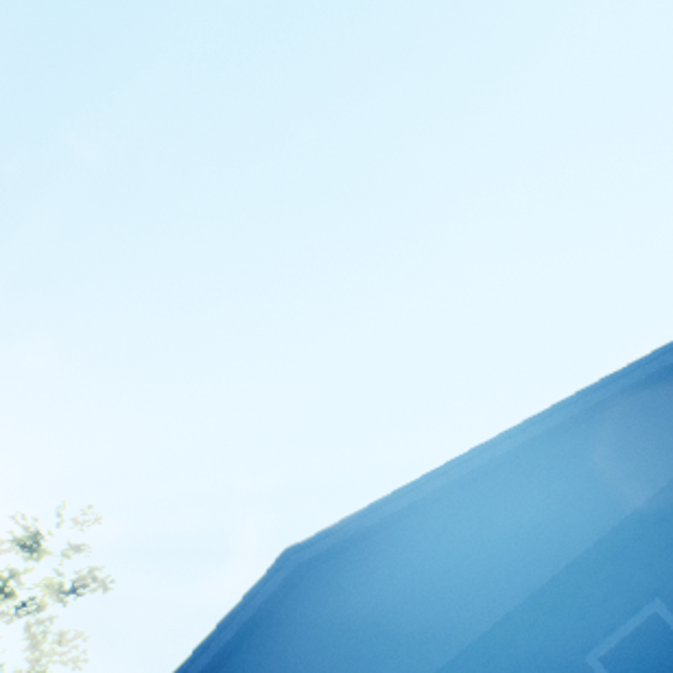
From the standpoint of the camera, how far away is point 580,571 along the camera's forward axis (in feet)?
23.8

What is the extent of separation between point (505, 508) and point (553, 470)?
75 cm

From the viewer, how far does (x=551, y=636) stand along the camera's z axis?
22.8 feet

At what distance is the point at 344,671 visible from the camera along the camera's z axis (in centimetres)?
776

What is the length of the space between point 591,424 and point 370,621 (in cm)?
365

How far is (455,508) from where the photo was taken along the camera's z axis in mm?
8409

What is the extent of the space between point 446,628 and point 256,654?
247 cm

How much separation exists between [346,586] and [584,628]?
9.82ft

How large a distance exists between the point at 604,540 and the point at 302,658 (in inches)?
153

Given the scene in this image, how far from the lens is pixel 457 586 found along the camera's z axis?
306 inches

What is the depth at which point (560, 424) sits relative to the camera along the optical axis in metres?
7.98

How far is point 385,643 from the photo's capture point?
25.4ft

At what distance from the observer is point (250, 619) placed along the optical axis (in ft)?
26.9

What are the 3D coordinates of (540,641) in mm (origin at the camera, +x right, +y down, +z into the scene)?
(2223, 3356, 6981)

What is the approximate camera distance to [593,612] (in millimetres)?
6919

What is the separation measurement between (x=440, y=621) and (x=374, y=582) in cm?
102

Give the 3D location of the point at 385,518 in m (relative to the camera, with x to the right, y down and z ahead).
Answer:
(0.60, 2.23, 8.22)

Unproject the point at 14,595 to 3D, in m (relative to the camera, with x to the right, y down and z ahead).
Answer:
(-9.82, 8.23, 22.65)
